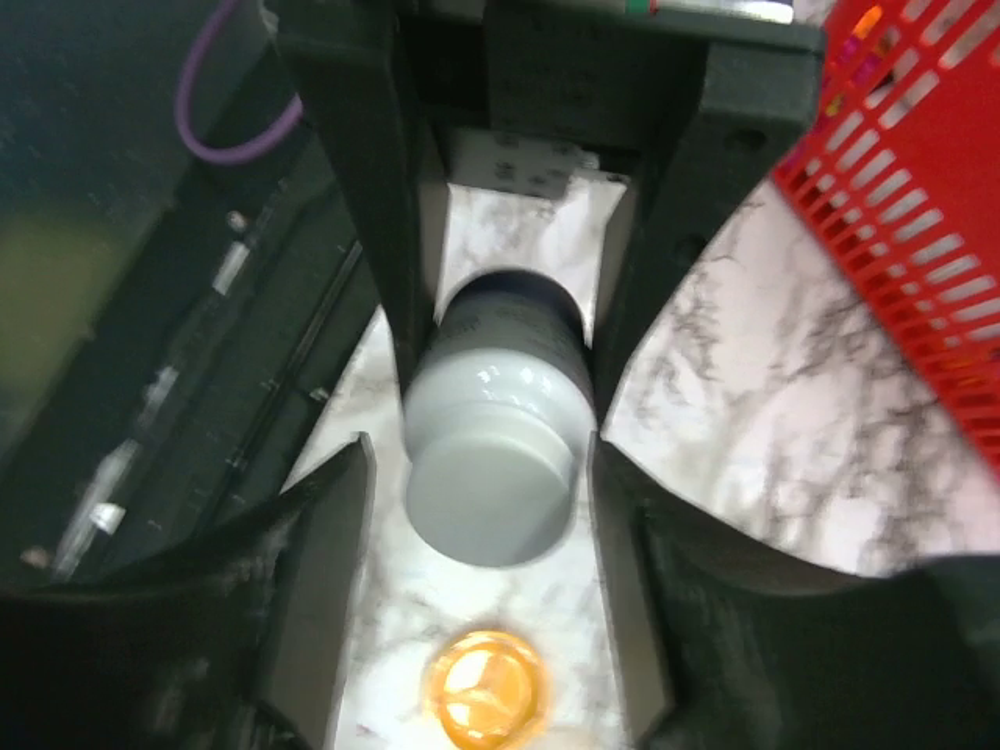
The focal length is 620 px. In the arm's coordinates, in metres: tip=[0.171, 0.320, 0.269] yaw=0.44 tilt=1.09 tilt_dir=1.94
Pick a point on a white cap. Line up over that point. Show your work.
White cap: at (494, 477)
Where the gripper would land: (479, 459)
Error right in the picture ~ 0.002 m
Error up in the picture ~ -0.005 m
Picture right, in the arm's axes = (cos(yaw), sin(yaw)) = (cos(0.44), sin(0.44)) = (0.905, 0.426)
Picture up, in the arm's axes = (-sin(yaw), cos(yaw)) = (-0.426, 0.905)
Move = error right * picture right + error up * picture up = 0.002 * (0.905, 0.426) + (-0.005) * (-0.426, 0.905) = (0.004, -0.004) m
New position = tip + move = (0.171, 0.320) + (0.004, -0.004) = (0.175, 0.316) m
Length of the move = sqrt(0.004**2 + (-0.004)**2) = 0.006 m
Lined up before the move (within 0.02 m)? 0.006 < 0.02, so yes
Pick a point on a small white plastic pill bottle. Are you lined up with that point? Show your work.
Small white plastic pill bottle: at (497, 405)
Where the gripper would land: (479, 459)
Error right in the picture ~ 0.003 m
Error up in the picture ~ 0.012 m
Picture right, in the arm's axes = (cos(yaw), sin(yaw)) = (cos(0.44), sin(0.44)) = (0.905, 0.426)
Picture up, in the arm's axes = (-sin(yaw), cos(yaw)) = (-0.426, 0.905)
Move = error right * picture right + error up * picture up = 0.003 * (0.905, 0.426) + 0.012 * (-0.426, 0.905) = (-0.002, 0.012) m
New position = tip + move = (0.171, 0.320) + (-0.002, 0.012) = (0.169, 0.332) m
Length of the move = sqrt((-0.002)**2 + 0.012**2) = 0.012 m
Lined up (within 0.02 m)? 0.012 < 0.02, so yes
